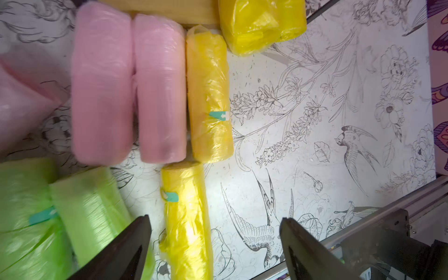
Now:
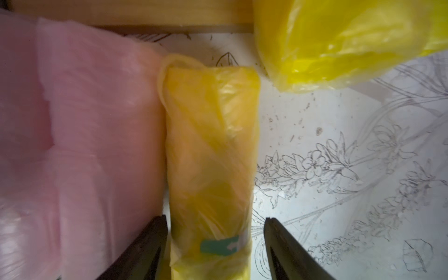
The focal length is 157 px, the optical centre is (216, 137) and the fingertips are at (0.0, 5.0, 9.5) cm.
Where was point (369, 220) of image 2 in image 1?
[293, 131]
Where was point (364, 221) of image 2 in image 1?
[291, 131]
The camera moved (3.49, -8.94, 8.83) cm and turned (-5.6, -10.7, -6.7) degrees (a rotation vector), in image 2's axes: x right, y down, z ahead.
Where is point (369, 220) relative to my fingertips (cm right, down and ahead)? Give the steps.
Same point in image 1: (293, 131)
Lens distortion: small
With the camera's turn undone = (293, 131) rotated by (5.6, 10.7, 6.7) degrees = (335, 126)
Disparity in y = 126 - 220 = -94 px
Pixels from centre = 126 - 137 = -11 px
Depth = (focal length × move down - pixels from centre × move ahead) / disparity = (157 × (-8.94) - (-11) × 8.83) / (-94) = (-1403.58 - (-97.13)) / (-94) = -1306.45 / (-94) = 13.9 cm
Right of the camera ≈ 13.5 cm
Down from the camera ≈ 6.8 cm
Offset = (right, down, depth) - fingertips = (13.5, 6.8, 13.9) - (0.0, 5.0, 9.5) = (13.5, 1.8, 4.4) cm
Would closing now pinch that exact spot? no
